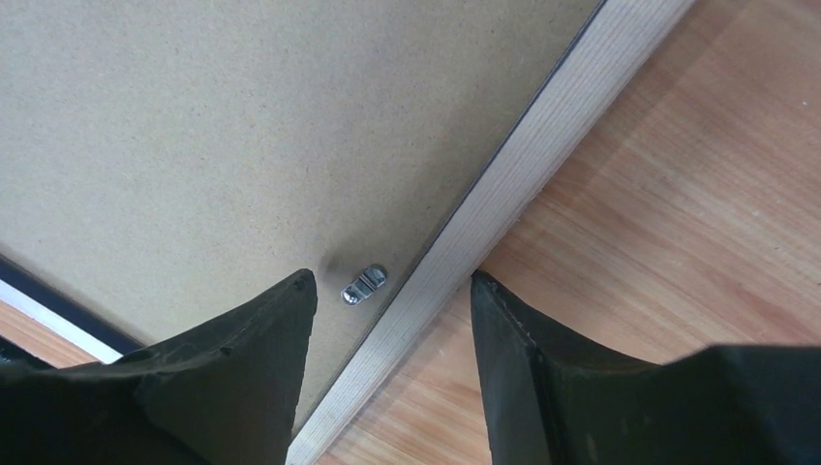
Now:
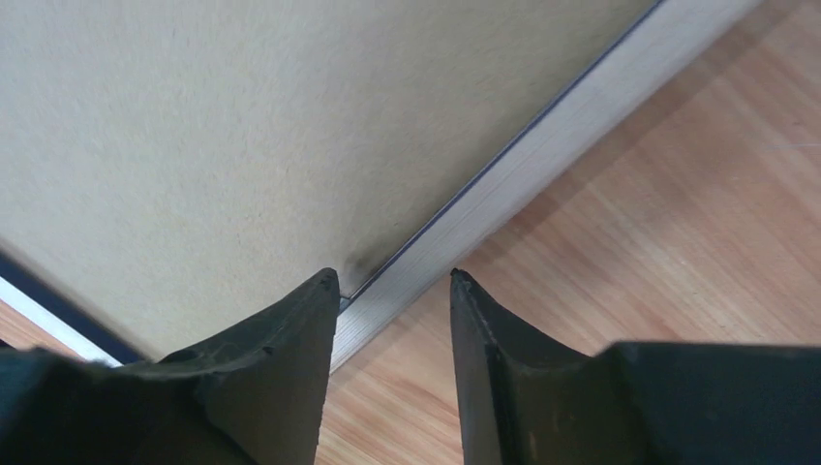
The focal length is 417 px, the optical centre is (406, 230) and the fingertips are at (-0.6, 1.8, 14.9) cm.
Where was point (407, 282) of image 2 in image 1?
[441, 277]
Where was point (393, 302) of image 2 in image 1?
[431, 300]
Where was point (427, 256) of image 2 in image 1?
[456, 247]
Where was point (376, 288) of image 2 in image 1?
[413, 284]
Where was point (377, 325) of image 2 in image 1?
[419, 326]
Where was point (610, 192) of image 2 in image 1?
[651, 145]
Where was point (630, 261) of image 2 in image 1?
[688, 220]
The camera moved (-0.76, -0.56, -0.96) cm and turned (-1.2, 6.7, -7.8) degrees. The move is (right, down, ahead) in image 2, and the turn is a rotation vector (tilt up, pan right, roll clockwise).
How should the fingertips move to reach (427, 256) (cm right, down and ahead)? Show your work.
In image 1: (456, 247)
Lens distortion: small
With the camera's turn undone = (456, 247) rotated by (1.2, -6.7, 7.8) degrees = (405, 241)
Shift in x = 405 − 427 = -22 px
Pixels from centre = 405 − 406 = -1 px
Depth = (focal length × move right − pixels from centre × move ahead) ÷ shift = (417 × (-0.76) − (-1) × (-0.96)) ÷ (-22) = (-316.92 − 0.96) ÷ (-22) = -317.88 ÷ (-22) = 14.4 cm
Right of the camera = (x − centre x) × depth ÷ focal length = (427 − 406) × 14.4 ÷ 417 = 0.7 cm
Down from the camera = (y − centre y) × depth ÷ focal length = (256 − 230) × 14.4 ÷ 417 = 0.9 cm
From the fingertips = (right, down, depth) − fingertips = (0.7, 0.9, 14.4) − (-0.6, 1.8, 14.9) = (1.3, -0.9, -0.5) cm
Between the fingers? yes
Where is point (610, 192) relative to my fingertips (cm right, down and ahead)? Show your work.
In image 1: (651, 145)
Lens distortion: small
With the camera's turn undone = (651, 145) rotated by (1.2, -6.7, 7.8) degrees = (599, 170)
Shift in y = 170 − 192 = -22 px
Pixels from centre = 170 − 230 = -60 px
Depth = (focal length × move down − pixels from centre × move ahead) ÷ shift = (417 × (-0.56) − (-60) × (-0.96)) ÷ (-22) = (-233.52 − 57.6) ÷ (-22) = -291.12 ÷ (-22) = 13.2 cm
Right of the camera = (x − centre x) × depth ÷ focal length = (610 − 406) × 13.2 ÷ 417 = 6.5 cm
Down from the camera = (y − centre y) × depth ÷ focal length = (192 − 230) × 13.2 ÷ 417 = -1.2 cm
From the fingertips = (right, down, depth) − fingertips = (6.5, -1.2, 13.2) − (-0.6, 1.8, 14.9) = (7.1, -3.0, -1.7) cm
Between the fingers? no
